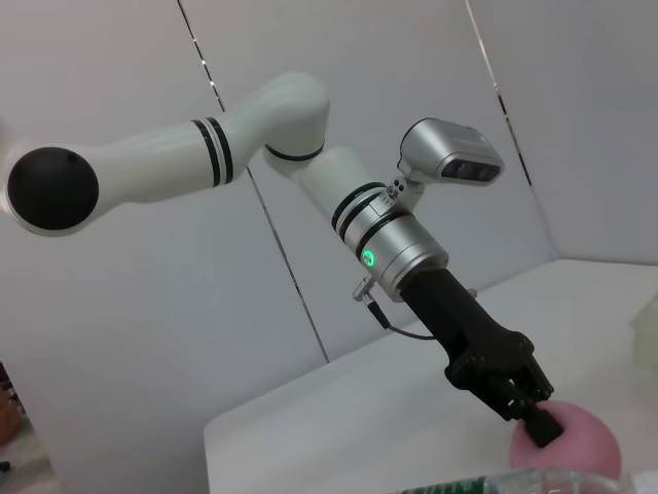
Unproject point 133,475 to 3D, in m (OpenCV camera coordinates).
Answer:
(-0.287, 0.321, 0.888)

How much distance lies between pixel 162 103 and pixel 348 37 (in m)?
0.278

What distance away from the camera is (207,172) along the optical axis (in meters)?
0.520

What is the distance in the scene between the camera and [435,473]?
20.38 inches

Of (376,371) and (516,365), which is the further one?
(376,371)

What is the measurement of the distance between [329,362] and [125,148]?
55.1 centimetres

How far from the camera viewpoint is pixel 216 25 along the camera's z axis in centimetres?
85.7

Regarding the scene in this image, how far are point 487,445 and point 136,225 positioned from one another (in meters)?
0.560

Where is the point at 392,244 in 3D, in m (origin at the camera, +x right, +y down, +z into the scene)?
(0.048, -0.004, 0.535)

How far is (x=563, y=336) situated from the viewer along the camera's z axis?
699mm

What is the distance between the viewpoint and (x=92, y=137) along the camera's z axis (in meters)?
0.834

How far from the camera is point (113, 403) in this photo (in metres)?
0.875

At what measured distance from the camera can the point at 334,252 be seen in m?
0.938

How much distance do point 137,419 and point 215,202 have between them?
0.325 meters

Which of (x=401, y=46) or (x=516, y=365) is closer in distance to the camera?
(x=516, y=365)

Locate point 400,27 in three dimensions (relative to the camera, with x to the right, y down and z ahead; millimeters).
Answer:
(94, -322, 912)

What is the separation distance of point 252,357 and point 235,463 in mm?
235

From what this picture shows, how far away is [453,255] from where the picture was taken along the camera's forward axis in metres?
0.968

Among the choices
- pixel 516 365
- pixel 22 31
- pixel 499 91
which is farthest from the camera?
pixel 499 91

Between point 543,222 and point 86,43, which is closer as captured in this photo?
point 86,43

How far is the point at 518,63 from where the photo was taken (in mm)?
883

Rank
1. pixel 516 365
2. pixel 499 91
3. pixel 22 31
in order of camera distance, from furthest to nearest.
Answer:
pixel 499 91
pixel 22 31
pixel 516 365

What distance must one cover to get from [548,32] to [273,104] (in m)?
0.443
